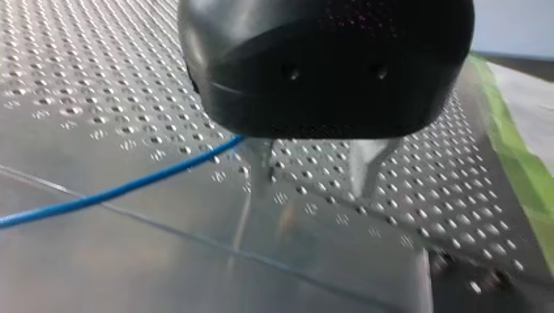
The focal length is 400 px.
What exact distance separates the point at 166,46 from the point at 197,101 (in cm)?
11.9

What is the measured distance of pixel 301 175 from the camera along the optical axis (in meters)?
0.266

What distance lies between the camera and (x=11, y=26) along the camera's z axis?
34.7cm

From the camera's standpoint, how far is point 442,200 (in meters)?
0.284

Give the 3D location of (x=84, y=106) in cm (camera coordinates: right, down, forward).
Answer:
(-13.4, -4.2, 27.0)

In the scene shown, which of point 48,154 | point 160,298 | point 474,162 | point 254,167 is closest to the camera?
point 160,298

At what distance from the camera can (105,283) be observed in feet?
0.537

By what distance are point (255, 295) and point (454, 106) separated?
381mm

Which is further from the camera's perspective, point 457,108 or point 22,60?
point 457,108

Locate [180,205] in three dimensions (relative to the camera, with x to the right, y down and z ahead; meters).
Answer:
(-0.054, 0.020, 0.213)

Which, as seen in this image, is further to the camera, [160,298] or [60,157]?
[60,157]

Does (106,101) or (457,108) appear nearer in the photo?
(106,101)

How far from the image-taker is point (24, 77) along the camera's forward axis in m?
0.282

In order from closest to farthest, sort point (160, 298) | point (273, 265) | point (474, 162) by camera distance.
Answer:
1. point (160, 298)
2. point (273, 265)
3. point (474, 162)

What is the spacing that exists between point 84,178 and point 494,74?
661 mm

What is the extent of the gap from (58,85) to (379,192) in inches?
9.43

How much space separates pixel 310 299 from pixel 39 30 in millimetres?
341

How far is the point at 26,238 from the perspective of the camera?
0.565 feet

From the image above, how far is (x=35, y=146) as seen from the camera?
22.3 cm

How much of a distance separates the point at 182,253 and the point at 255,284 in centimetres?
3.7

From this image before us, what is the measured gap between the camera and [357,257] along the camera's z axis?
21.4 centimetres

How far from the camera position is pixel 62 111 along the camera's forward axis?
0.258 m

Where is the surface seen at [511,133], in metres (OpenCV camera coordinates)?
(0.252, -0.039, 0.437)
